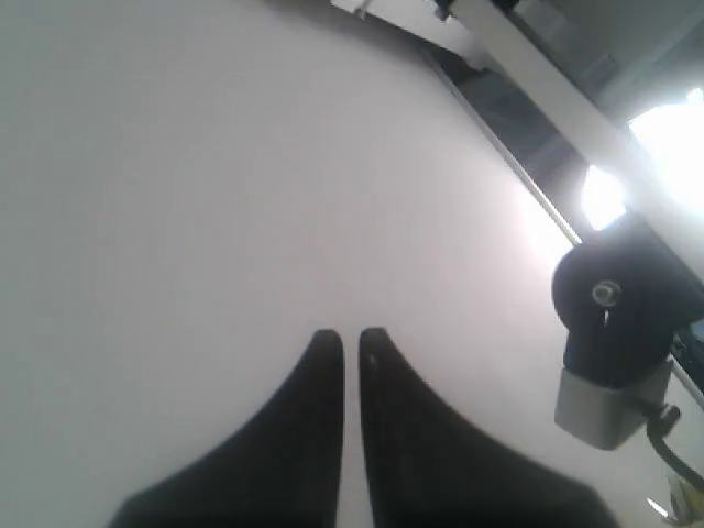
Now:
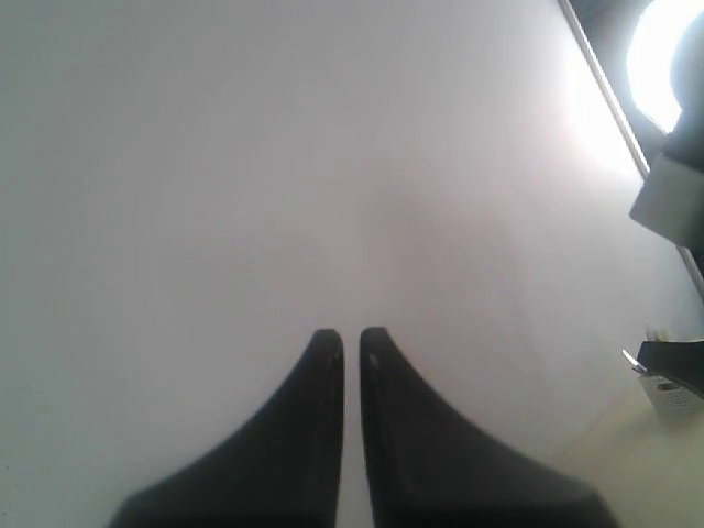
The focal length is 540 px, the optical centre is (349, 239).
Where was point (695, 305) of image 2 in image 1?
out of view
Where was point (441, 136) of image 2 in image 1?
[421, 303]
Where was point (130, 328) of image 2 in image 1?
out of view
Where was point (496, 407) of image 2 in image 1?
out of view
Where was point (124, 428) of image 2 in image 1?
out of view
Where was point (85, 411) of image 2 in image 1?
out of view
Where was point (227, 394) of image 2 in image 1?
out of view
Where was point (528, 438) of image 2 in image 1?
out of view
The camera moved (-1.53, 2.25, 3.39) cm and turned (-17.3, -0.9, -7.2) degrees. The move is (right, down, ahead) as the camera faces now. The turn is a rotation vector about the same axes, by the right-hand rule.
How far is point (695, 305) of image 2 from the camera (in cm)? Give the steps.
Match in image 1: out of view, so can't triangulate
Estimated depth ≈ 201.7 cm
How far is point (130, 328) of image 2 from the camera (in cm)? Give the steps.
Match in image 1: out of view, so can't triangulate
Estimated depth ≈ 73.3 cm
